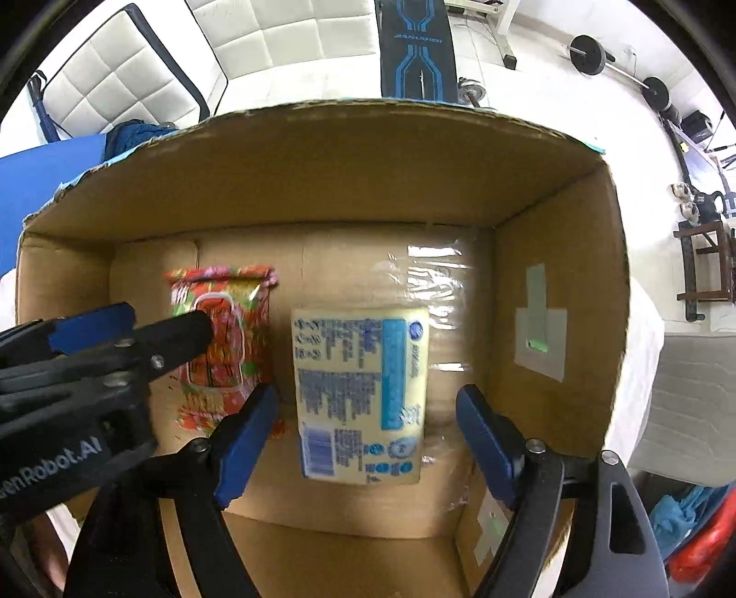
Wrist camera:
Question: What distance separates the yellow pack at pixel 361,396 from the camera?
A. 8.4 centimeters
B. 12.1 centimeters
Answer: B

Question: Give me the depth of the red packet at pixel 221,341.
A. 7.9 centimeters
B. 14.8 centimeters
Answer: B

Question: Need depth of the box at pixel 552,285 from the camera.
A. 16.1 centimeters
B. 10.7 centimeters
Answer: B

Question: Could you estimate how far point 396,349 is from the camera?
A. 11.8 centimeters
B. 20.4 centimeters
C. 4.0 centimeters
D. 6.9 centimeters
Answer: A

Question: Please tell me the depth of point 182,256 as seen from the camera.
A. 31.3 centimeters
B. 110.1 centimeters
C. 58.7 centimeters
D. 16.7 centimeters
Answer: D

